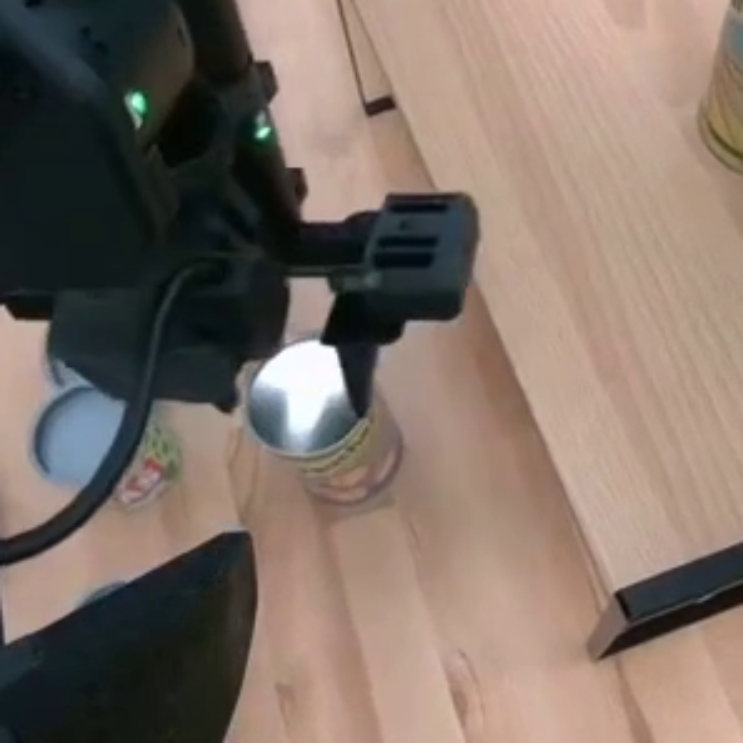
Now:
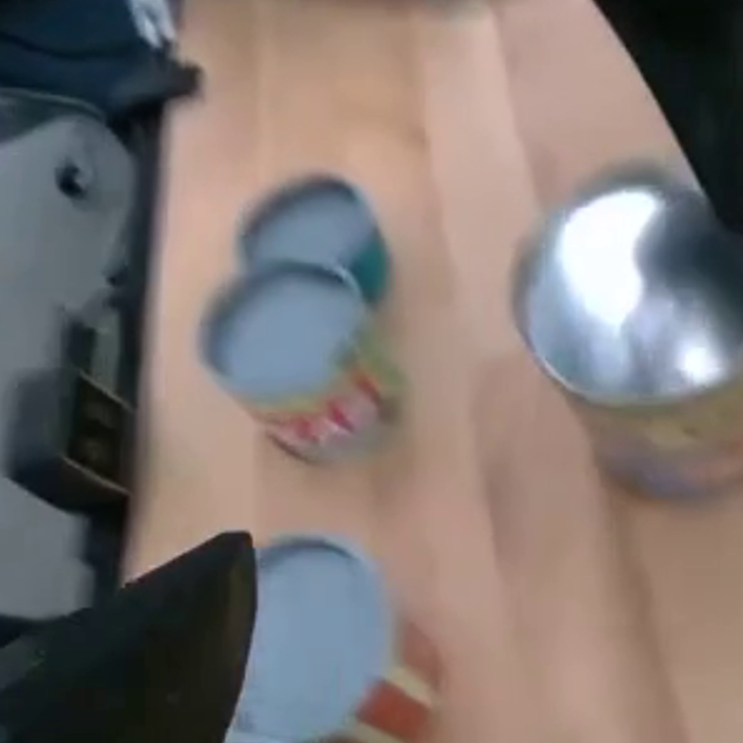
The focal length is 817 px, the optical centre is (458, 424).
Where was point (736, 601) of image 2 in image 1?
[390, 574]
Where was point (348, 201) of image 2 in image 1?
hidden
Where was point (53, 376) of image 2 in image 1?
out of view
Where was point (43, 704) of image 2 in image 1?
on the gripper
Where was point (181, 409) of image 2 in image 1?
[14, 476]
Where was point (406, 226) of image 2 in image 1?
hidden
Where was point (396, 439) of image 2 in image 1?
[176, 490]
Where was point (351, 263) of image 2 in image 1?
hidden
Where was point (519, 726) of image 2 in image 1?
[269, 664]
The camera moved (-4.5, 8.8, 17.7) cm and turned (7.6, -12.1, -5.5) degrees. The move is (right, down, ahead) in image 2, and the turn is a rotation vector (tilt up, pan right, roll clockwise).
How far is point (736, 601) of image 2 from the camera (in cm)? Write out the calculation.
In image 1: (390, 574)
Lens distortion: small
Corrected for the turn = (390, 574) rotated by (-7.6, 12.1, 5.5) degrees = (544, 691)
Shift in x = 544 − 736 = -192 px
Pixels from centre = 544 − 458 = 86 px
Depth = (focal length × move right − pixels from centre × move ahead) / shift = (817 × (-4.5) − 86 × 17.7) / (-192) = (-3676.5 − 1522.2) / (-192) = -5198.7 / (-192) = 27.1 cm
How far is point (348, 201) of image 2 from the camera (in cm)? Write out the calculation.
In image 1: hidden, so can't triangulate
Estimated depth ≈ 35.9 cm
